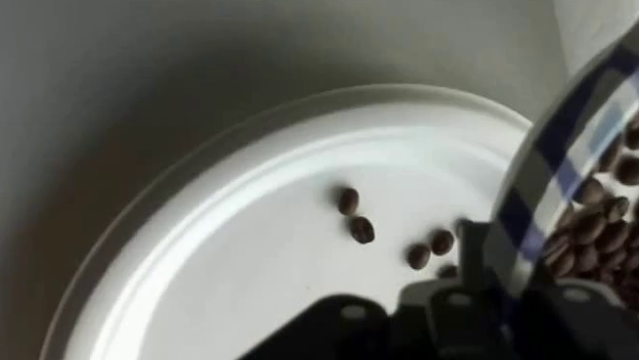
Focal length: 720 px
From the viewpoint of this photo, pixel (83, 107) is 20.9 cm away.
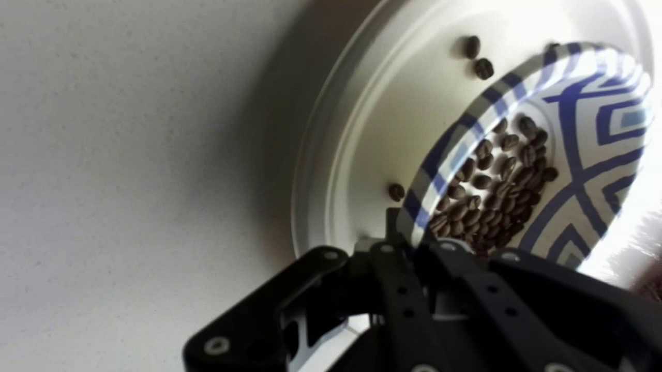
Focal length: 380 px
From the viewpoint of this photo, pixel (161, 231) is 15.2 cm away.
